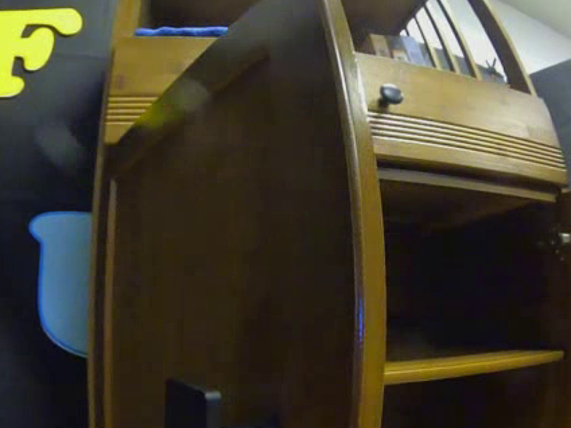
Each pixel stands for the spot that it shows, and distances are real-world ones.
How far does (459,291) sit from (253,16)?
64.2cm

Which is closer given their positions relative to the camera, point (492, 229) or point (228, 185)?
point (228, 185)

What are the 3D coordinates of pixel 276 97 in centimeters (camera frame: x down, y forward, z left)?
(-5.7, 18.0, 0.2)

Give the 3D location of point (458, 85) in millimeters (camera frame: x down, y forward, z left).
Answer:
(-184, 490, -223)

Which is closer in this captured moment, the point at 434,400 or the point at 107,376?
the point at 107,376

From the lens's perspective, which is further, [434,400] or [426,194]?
[434,400]

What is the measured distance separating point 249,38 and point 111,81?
23.6 centimetres

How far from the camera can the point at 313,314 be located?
0.142 metres

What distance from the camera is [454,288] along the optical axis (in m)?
0.717

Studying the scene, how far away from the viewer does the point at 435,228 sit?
725 millimetres

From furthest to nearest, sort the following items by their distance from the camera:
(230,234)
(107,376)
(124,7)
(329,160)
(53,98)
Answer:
(53,98)
(124,7)
(107,376)
(230,234)
(329,160)

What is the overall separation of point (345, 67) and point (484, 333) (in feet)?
2.024

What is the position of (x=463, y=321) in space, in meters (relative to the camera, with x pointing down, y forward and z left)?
(0.191, 0.679, -0.316)

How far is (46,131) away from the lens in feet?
2.529

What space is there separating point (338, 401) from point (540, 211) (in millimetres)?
526

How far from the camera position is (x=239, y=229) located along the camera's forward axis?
0.190 m

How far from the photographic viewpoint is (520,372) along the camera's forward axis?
517 mm

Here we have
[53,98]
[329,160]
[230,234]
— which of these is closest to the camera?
[329,160]

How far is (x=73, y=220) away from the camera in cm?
73.2

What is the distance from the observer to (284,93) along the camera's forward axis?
0.578 ft

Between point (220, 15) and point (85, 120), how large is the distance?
409 mm

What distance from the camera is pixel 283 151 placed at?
0.171 meters

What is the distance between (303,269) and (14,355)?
73.4 centimetres
